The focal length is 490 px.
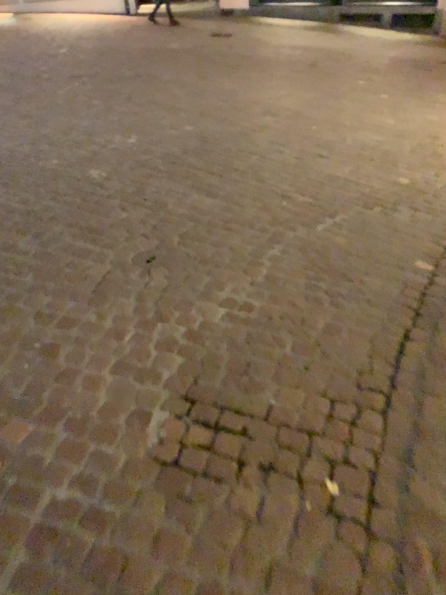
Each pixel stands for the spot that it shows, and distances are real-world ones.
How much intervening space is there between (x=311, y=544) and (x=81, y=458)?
0.71m

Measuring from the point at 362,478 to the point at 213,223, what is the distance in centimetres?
184

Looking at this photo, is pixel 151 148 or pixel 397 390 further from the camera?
pixel 151 148

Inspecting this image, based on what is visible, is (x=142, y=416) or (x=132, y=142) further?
(x=132, y=142)

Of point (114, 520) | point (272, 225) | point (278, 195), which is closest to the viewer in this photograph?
point (114, 520)

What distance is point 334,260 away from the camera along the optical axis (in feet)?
8.51

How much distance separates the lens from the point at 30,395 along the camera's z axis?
67.2 inches

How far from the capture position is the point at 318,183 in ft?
11.7

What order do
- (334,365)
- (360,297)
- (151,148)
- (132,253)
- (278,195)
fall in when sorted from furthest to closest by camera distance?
(151,148), (278,195), (132,253), (360,297), (334,365)

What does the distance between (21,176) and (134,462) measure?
276 centimetres

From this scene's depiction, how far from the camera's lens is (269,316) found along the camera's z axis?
2.15 metres

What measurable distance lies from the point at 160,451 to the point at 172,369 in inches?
15.0

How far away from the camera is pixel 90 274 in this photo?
240 centimetres

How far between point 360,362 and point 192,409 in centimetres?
69

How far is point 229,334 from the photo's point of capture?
6.67 feet

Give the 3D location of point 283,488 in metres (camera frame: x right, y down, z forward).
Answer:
(0.18, 0.57, 1.41)

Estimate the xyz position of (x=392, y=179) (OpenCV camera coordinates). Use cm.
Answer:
(131, -86, 373)

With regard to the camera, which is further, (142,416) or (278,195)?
(278,195)

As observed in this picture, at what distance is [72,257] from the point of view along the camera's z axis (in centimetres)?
254

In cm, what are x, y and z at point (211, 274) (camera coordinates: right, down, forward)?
(-5, -8, 243)

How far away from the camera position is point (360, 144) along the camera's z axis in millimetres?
4484

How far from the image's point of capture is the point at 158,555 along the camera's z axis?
1.23 meters

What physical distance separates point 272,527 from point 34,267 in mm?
1749
